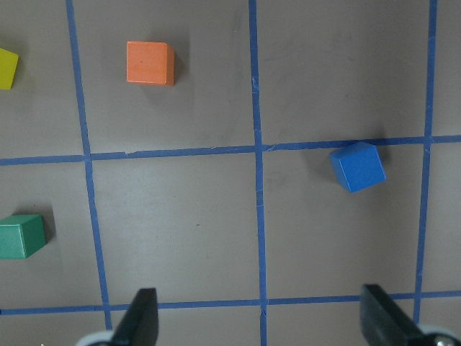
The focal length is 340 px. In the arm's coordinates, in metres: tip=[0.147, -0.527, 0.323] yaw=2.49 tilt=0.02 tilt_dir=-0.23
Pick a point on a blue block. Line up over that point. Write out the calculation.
Blue block: pixel (357, 166)
Going straight down, the gripper lands at: (244, 186)
Offset right in the picture ≈ 0.143 m
Offset up in the picture ≈ 0.031 m
Picture right, in the arm's axes = (cos(yaw), sin(yaw)) = (cos(2.49), sin(2.49)) = (-0.795, 0.606)
Picture up, in the arm's axes = (-sin(yaw), cos(yaw)) = (-0.606, -0.795)
Move = offset right × picture right + offset up × picture up = 0.143 × (-0.795, 0.606) + 0.031 × (-0.606, -0.795) = (-0.132, 0.062) m
Goal = tip + move = (0.147, -0.527) + (-0.132, 0.062) = (0.015, -0.465) m
Length of the move = √((-0.132)² + 0.062²) = 0.146 m
Lined up already (within 0.02 m)? 0.146 ≥ 0.02, so no
